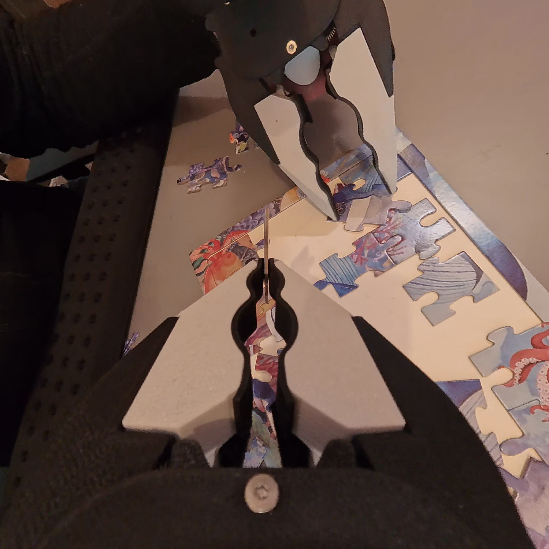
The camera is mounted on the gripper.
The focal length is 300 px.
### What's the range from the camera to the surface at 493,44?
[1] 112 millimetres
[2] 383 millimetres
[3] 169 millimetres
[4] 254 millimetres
4

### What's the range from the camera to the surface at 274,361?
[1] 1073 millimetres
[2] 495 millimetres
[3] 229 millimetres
3

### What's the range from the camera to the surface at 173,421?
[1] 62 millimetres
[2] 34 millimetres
1

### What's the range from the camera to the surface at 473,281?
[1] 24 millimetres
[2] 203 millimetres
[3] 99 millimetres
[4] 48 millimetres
2

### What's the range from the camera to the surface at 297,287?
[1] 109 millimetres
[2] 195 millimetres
1

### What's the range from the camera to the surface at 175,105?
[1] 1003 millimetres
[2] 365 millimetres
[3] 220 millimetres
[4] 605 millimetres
2

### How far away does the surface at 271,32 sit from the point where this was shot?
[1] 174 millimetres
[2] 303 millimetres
1

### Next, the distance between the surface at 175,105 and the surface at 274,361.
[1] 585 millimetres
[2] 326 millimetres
2

